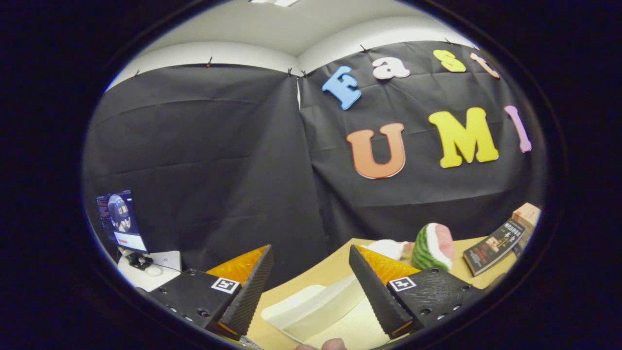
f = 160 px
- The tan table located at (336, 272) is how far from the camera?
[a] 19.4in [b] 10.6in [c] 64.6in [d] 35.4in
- a
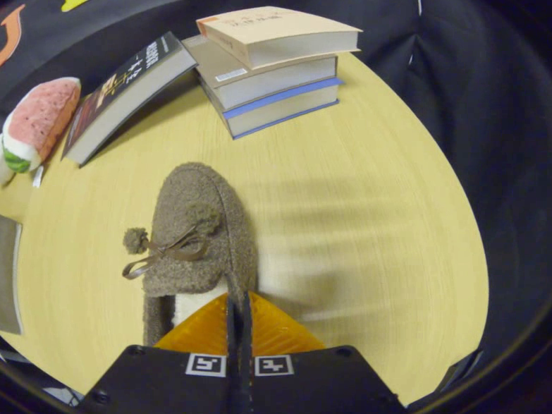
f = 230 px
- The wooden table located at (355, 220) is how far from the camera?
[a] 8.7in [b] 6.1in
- a
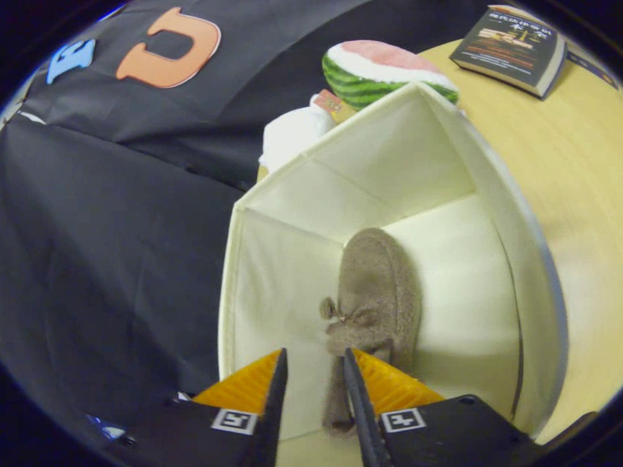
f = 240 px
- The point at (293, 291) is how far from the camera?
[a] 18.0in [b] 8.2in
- b
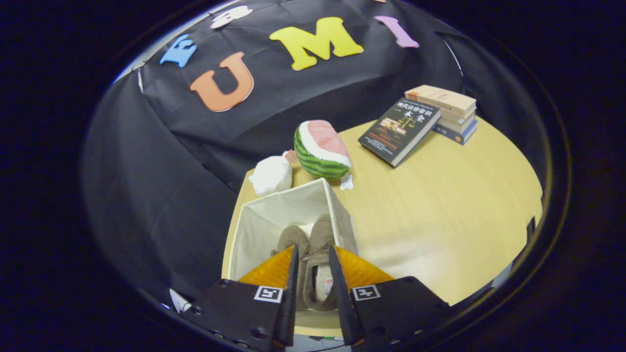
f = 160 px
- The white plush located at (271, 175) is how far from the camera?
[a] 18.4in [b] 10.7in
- a
